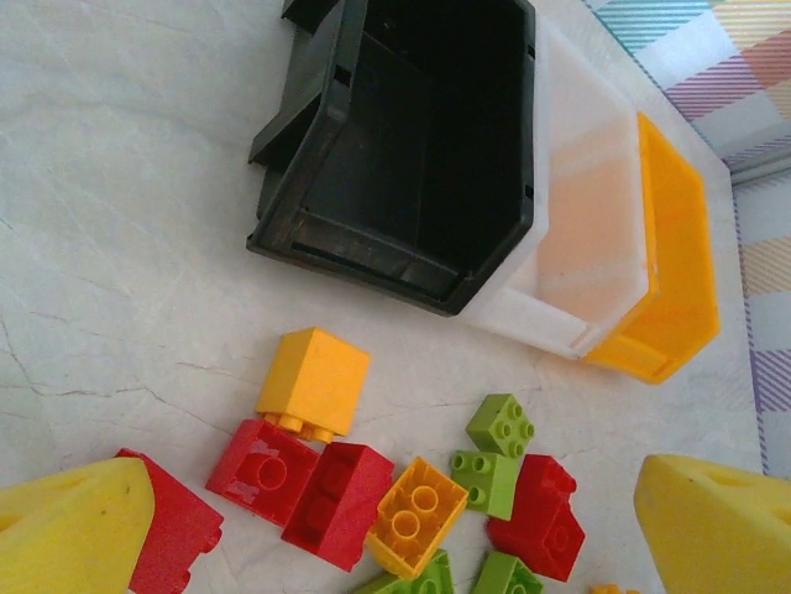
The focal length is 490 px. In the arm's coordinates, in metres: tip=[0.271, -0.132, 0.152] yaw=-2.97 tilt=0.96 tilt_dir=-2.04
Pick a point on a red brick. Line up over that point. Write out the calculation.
Red brick: pixel (173, 526)
Spot straight below the gripper: (172, 456)
Error right in the image: about -0.006 m
Error up in the image: about -0.021 m
Image right, in the arm's axes = (cos(yaw), sin(yaw)) = (cos(-2.97), sin(-2.97)) = (-0.985, -0.171)
Image up, in the arm's axes = (-sin(yaw), cos(yaw)) = (0.171, -0.985)
Move = error right * image right + error up * image up = -0.006 * (-0.985, -0.171) + (-0.021) * (0.171, -0.985) = (0.002, 0.022) m
Goal = tip + move = (0.271, -0.132) + (0.002, 0.022) = (0.273, -0.110) m
Distance to move = sqrt(0.002^2 + 0.022^2) = 0.022 m
Already lined up (within 0.02 m)? 0.022 >= 0.02, so no
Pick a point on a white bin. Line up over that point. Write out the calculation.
White bin: pixel (587, 249)
Spot straight below the gripper: (172, 456)
Error right in the image: about 0.251 m
Error up in the image: about 0.131 m
Image right, in the arm's axes = (cos(yaw), sin(yaw)) = (cos(-2.97), sin(-2.97)) = (-0.985, -0.171)
Image up, in the arm's axes = (-sin(yaw), cos(yaw)) = (0.171, -0.985)
Move = error right * image right + error up * image up = 0.251 * (-0.985, -0.171) + 0.131 * (0.171, -0.985) = (-0.225, -0.172) m
Goal = tip + move = (0.271, -0.132) + (-0.225, -0.172) = (0.046, -0.304) m
Distance to move = sqrt((-0.225)^2 + (-0.172)^2) = 0.283 m
Already lined up (within 0.02 m)? 0.283 >= 0.02, so no
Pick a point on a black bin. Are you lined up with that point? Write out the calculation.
Black bin: pixel (408, 149)
Spot straight below the gripper: (172, 456)
Error right in the image: about 0.119 m
Error up in the image: about 0.179 m
Image right, in the arm's axes = (cos(yaw), sin(yaw)) = (cos(-2.97), sin(-2.97)) = (-0.985, -0.171)
Image up, in the arm's axes = (-sin(yaw), cos(yaw)) = (0.171, -0.985)
Move = error right * image right + error up * image up = 0.119 * (-0.985, -0.171) + 0.179 * (0.171, -0.985) = (-0.087, -0.197) m
Goal = tip + move = (0.271, -0.132) + (-0.087, -0.197) = (0.184, -0.329) m
Distance to move = sqrt((-0.087)^2 + (-0.197)^2) = 0.215 m
Lined up (within 0.02 m)? 0.215 >= 0.02, so no
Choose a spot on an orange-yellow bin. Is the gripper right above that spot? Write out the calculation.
Orange-yellow bin: pixel (681, 271)
Spot straight below the gripper: (172, 456)
Error right in the image: about 0.372 m
Error up in the image: about 0.136 m
Image right, in the arm's axes = (cos(yaw), sin(yaw)) = (cos(-2.97), sin(-2.97)) = (-0.985, -0.171)
Image up, in the arm's axes = (-sin(yaw), cos(yaw)) = (0.171, -0.985)
Move = error right * image right + error up * image up = 0.372 * (-0.985, -0.171) + 0.136 * (0.171, -0.985) = (-0.343, -0.198) m
Goal = tip + move = (0.271, -0.132) + (-0.343, -0.198) = (-0.072, -0.330) m
Distance to move = sqrt((-0.343)^2 + (-0.198)^2) = 0.396 m
Lined up (within 0.02 m)? 0.396 >= 0.02, so no
